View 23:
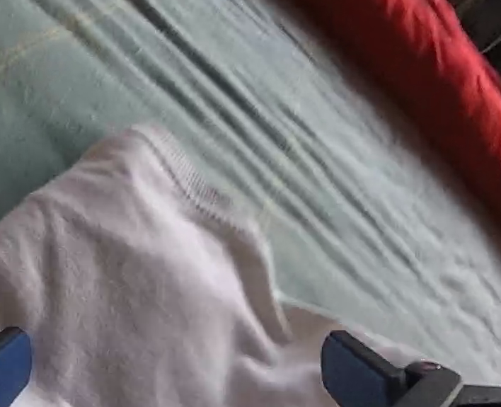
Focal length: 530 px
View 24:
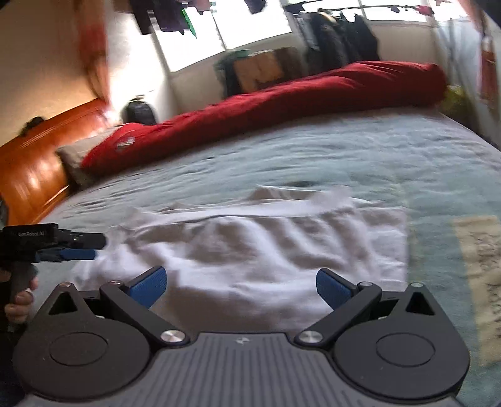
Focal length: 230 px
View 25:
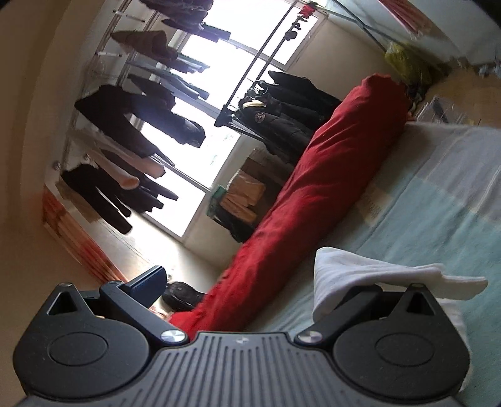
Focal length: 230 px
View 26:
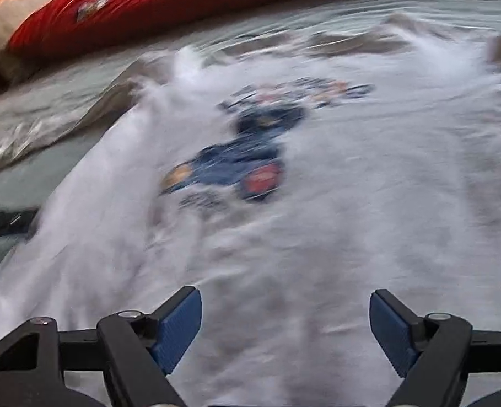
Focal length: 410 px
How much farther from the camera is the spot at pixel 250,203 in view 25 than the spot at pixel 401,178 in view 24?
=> 1564mm
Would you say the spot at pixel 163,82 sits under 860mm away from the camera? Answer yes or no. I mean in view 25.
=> no
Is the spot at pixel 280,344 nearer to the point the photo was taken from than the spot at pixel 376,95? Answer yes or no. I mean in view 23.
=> yes
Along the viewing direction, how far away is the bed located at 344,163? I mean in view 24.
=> approx. 354mm
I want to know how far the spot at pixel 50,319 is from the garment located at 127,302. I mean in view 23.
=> approx. 31mm
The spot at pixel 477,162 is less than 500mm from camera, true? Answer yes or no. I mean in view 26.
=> yes
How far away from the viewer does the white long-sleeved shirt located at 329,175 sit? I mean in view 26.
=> approx. 253mm
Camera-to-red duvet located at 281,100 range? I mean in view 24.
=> approx. 688mm
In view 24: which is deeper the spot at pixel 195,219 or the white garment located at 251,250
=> the spot at pixel 195,219
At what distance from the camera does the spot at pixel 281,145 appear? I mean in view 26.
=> approx. 297mm
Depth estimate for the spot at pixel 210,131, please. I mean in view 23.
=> approx. 321mm
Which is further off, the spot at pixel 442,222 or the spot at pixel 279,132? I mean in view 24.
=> the spot at pixel 279,132
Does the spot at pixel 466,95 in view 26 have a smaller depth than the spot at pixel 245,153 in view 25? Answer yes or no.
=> yes
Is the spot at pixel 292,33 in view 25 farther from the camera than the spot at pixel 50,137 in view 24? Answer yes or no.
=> yes
